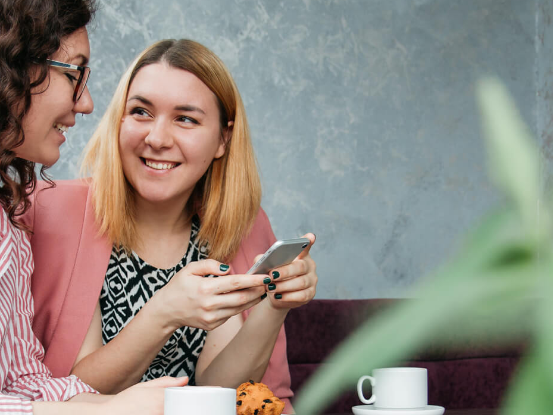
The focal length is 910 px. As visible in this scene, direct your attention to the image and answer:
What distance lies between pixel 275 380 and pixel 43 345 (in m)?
0.51

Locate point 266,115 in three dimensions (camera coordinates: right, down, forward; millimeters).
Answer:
(-30, -269, 2659)

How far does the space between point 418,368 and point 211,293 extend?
0.35 metres

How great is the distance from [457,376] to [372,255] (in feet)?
1.77

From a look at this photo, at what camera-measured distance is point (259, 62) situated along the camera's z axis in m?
2.65

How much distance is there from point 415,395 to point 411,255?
150cm

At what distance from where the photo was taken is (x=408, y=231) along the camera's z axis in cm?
286

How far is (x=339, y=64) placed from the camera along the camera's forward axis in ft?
9.12

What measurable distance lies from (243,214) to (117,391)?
50 centimetres

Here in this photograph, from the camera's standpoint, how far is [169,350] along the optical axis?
1794 mm

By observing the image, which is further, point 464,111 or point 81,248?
point 464,111

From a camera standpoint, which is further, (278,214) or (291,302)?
(278,214)

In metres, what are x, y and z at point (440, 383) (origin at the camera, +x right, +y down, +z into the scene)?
(0.42, 0.46, 2.37)

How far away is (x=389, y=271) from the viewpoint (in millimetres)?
2828

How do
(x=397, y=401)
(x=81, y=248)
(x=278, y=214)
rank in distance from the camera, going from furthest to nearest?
(x=278, y=214), (x=81, y=248), (x=397, y=401)

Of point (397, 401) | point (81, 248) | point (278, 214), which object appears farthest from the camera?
point (278, 214)

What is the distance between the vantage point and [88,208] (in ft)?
5.85

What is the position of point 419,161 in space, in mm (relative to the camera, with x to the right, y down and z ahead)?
(449, -147, 2897)

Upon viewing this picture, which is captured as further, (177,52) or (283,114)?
(283,114)

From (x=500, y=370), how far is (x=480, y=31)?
3.94ft

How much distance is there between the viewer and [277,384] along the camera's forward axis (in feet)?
6.22

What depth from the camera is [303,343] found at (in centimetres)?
224

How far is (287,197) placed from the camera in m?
2.67
